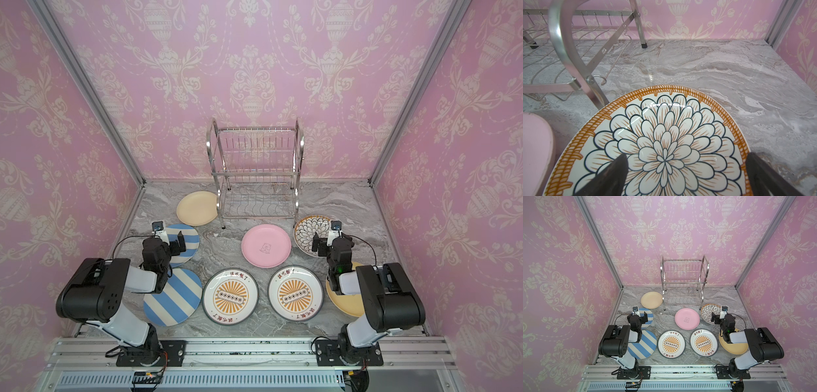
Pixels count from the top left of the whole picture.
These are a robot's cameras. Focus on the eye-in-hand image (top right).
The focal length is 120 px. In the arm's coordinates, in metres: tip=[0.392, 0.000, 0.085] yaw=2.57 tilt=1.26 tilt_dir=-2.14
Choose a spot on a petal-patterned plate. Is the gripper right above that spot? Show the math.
Petal-patterned plate: pixel (668, 127)
Going straight down, the gripper lands at: (684, 182)
Offset right in the picture ≈ -0.027 m
Offset up in the picture ≈ 0.067 m
Picture right, in the arm's axes = (cos(yaw), sin(yaw)) = (cos(2.57), sin(2.57)) = (-0.841, 0.541)
Picture up, in the arm's axes = (-sin(yaw), cos(yaw)) = (-0.541, -0.841)
Move = offset right · picture right + offset up · picture up = -0.027 · (-0.841, 0.541) + 0.067 · (-0.541, -0.841) = (-0.014, -0.071) m
Target = tip + move = (0.392, 0.000) + (-0.014, -0.071) = (0.378, -0.071) m
Length of the move = √((-0.014)² + (-0.071)²) = 0.072 m
Lined up (within 0.02 m)? 0.072 ≥ 0.02, so no
